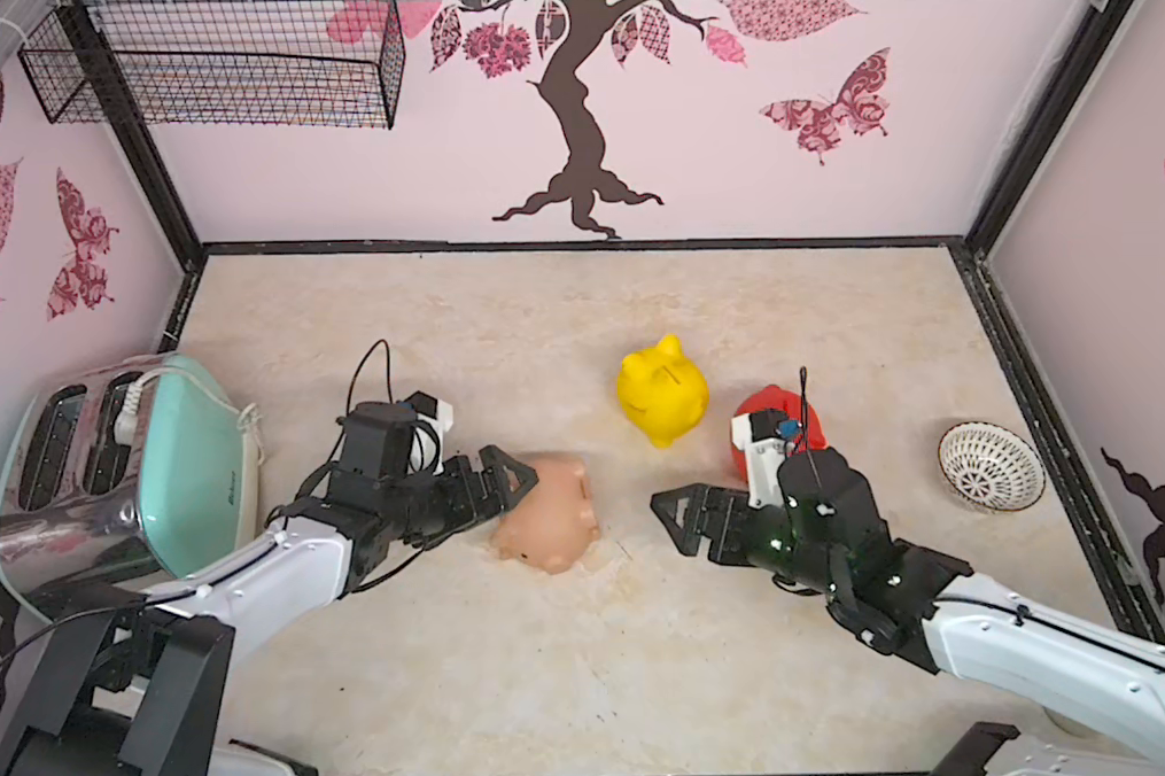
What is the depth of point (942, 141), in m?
1.172
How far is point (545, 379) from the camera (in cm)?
108.5
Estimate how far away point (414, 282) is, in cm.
120.2
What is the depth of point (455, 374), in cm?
109.5
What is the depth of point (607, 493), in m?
0.994
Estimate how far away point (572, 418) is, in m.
1.041
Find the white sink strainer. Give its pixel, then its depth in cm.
(994, 466), 97.7 cm
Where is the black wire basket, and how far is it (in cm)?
(186, 60), 123.3 cm
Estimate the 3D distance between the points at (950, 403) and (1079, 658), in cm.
58.5
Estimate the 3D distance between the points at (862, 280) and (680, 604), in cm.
56.9
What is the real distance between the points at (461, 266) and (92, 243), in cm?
47.5
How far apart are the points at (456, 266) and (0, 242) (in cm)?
56.0
